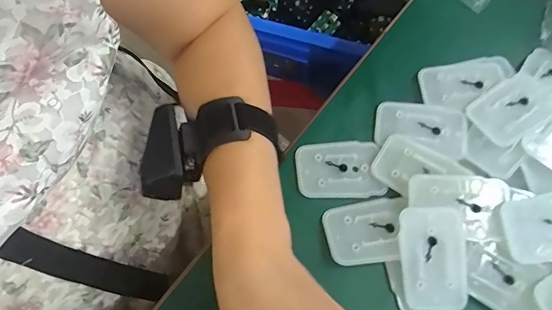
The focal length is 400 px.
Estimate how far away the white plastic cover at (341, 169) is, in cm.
31.9
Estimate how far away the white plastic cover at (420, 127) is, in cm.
32.7
